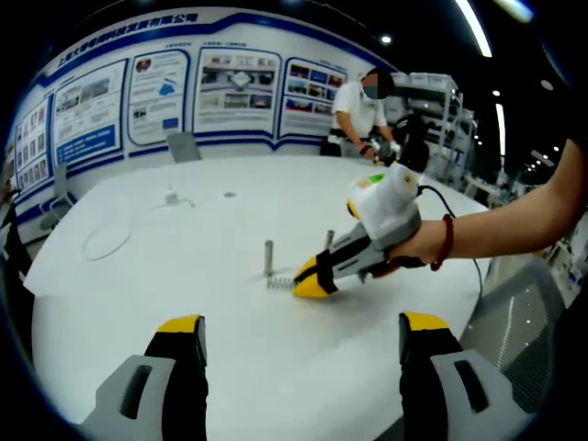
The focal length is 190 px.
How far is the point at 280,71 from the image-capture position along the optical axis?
5.774ft

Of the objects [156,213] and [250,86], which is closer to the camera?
[156,213]

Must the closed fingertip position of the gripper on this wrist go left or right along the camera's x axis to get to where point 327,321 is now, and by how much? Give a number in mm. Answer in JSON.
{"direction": "right", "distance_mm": 33}

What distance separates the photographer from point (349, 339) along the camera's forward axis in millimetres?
201

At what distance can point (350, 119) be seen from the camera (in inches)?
53.00

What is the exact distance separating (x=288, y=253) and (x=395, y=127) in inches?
94.87

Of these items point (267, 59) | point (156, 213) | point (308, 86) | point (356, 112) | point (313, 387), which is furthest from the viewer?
point (308, 86)

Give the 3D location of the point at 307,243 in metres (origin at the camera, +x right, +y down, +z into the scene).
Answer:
(0.016, 0.036, 0.371)

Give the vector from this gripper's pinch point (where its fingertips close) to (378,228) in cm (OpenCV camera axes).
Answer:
(7.5, -5.5, 6.5)

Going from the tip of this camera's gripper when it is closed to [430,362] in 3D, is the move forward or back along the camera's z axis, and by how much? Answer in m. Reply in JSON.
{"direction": "back", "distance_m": 0.066}

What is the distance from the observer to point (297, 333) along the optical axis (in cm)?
20.6

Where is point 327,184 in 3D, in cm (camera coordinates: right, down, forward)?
(10.7, -15.5, 72.1)

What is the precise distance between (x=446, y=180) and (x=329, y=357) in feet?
10.130

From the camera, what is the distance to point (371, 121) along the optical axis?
1.419 m

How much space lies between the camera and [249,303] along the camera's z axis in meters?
0.236

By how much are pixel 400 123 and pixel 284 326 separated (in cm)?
249.9

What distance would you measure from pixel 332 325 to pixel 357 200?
155 millimetres

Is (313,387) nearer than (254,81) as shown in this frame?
Yes

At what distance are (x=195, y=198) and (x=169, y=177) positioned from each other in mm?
303

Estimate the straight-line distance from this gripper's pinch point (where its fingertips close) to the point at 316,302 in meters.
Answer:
0.145

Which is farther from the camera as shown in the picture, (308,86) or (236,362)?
(308,86)

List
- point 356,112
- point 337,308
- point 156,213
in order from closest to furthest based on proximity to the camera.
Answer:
point 337,308
point 156,213
point 356,112

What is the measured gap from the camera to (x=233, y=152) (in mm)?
2056

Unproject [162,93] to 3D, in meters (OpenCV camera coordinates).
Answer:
(-1.409, -1.355, 1.268)

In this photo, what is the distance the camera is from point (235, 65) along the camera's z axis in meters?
1.499

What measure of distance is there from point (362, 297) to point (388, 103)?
298.0 cm

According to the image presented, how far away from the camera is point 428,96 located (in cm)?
166.5
